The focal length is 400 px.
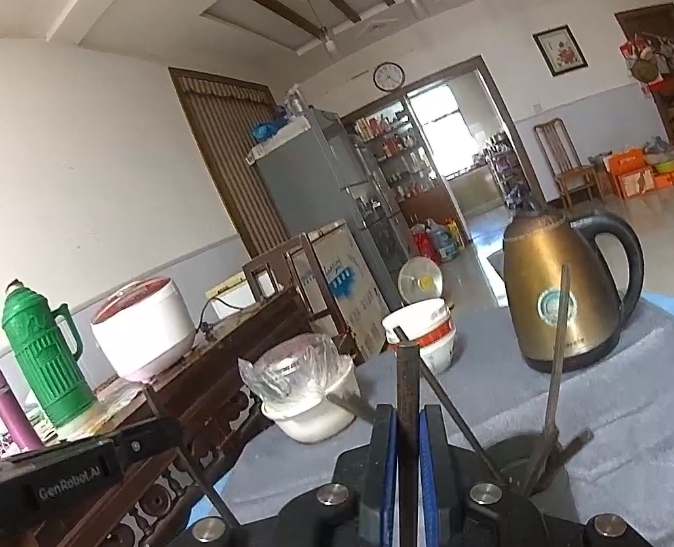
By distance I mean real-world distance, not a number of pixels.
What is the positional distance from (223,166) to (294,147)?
22.82 inches

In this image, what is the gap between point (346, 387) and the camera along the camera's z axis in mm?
645

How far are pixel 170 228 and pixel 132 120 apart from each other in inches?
30.48

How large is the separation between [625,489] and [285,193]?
3.165 m

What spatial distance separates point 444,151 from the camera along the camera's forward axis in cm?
467.1

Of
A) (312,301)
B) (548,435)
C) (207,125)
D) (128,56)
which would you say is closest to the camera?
(548,435)

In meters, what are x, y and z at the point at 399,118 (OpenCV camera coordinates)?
(0.699, -1.873, 4.557)

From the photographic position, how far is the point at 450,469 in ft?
0.267

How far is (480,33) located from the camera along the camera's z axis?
3880 mm

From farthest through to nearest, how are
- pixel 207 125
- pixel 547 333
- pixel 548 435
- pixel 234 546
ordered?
pixel 207 125 → pixel 547 333 → pixel 548 435 → pixel 234 546

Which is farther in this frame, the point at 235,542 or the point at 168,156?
the point at 168,156

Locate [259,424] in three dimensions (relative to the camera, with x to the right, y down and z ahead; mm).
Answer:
(-182, 332, 849)

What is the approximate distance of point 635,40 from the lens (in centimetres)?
318.3

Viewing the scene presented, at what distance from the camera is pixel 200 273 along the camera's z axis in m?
2.321

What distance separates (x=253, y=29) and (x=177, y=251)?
2158 mm

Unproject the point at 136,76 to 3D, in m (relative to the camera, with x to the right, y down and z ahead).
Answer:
(-1.437, -1.374, 2.310)

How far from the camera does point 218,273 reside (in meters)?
2.468

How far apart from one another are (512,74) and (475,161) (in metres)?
1.194

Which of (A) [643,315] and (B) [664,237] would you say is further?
(B) [664,237]

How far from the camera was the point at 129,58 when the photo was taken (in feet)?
7.453

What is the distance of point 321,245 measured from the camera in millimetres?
2382

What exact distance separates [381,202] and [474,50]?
222.7cm

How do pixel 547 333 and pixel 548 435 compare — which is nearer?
pixel 548 435
